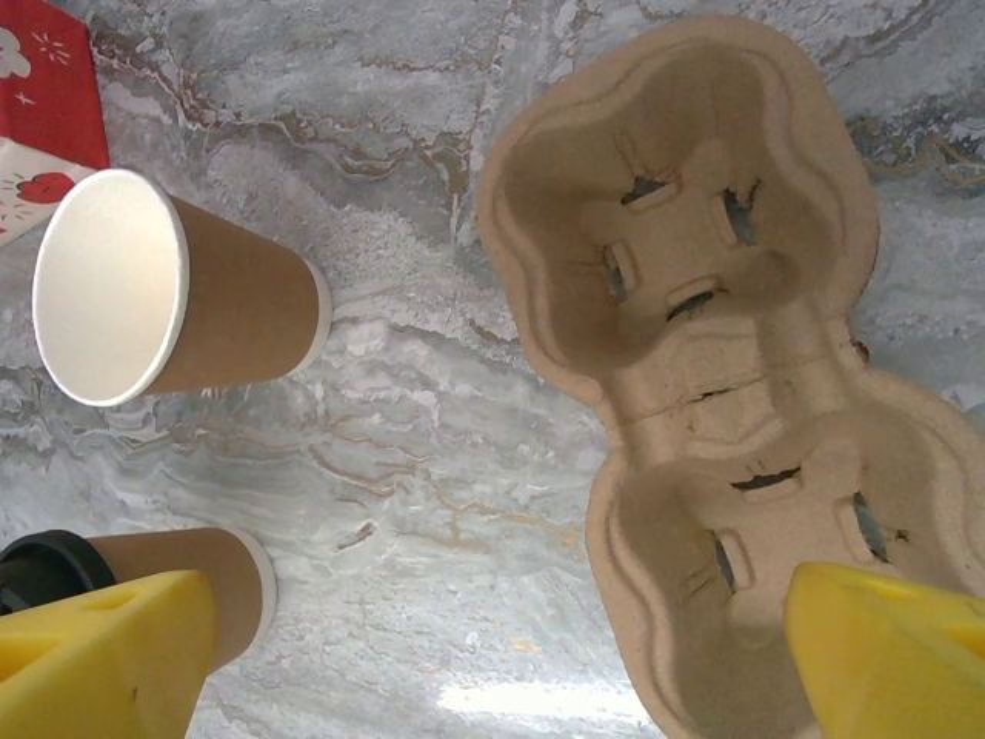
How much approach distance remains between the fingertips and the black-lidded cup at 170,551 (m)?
0.133 m.
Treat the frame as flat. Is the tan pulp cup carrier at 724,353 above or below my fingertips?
Above.
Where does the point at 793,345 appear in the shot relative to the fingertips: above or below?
Above.
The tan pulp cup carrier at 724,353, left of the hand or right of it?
Right.
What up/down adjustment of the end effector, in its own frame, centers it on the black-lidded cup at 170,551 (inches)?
4.4 in down.
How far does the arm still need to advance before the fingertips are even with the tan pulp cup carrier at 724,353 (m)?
0.081 m.
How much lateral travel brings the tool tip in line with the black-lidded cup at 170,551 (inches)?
5.6 in to the left.
